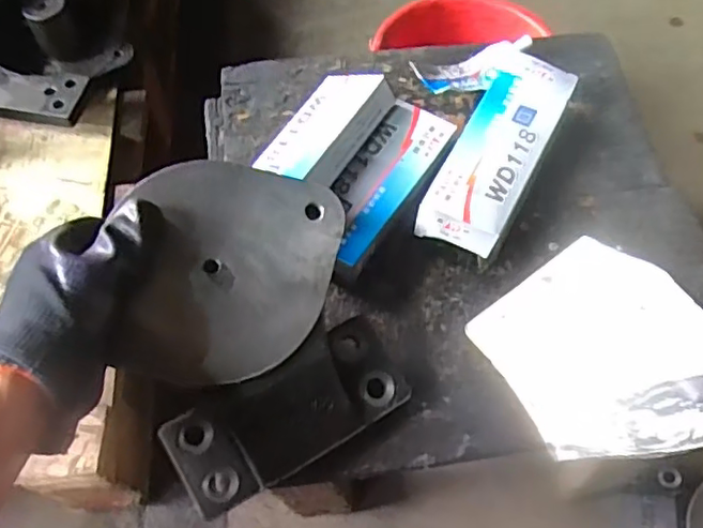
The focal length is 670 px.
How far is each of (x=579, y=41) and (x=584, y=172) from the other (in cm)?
13.5

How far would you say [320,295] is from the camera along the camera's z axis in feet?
1.31

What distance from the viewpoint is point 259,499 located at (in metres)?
0.69

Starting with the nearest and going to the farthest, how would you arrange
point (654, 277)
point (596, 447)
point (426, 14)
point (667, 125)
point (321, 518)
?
point (596, 447)
point (654, 277)
point (321, 518)
point (426, 14)
point (667, 125)

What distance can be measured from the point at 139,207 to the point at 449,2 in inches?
22.15

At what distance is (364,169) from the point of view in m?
0.49

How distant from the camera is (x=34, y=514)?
0.65 meters

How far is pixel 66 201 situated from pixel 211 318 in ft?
1.27

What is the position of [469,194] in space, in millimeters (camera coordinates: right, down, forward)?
(84, -50, 477)

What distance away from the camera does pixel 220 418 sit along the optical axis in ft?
1.28

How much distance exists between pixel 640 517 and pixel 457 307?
0.36 meters

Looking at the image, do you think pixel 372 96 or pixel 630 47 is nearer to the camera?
pixel 372 96

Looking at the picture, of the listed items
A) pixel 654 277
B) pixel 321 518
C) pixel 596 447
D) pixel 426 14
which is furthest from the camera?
pixel 426 14

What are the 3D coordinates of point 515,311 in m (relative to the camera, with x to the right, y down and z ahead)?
(0.111, 0.032, 0.451)

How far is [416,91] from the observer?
0.55 meters

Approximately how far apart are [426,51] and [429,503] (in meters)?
0.45

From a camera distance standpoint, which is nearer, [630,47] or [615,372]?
[615,372]

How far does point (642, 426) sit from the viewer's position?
0.41m

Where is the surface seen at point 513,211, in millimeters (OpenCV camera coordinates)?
(115, -37, 474)

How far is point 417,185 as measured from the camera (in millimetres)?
489

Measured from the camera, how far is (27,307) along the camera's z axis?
0.33 metres

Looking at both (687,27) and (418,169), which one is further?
(687,27)

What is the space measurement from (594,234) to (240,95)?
11.91 inches
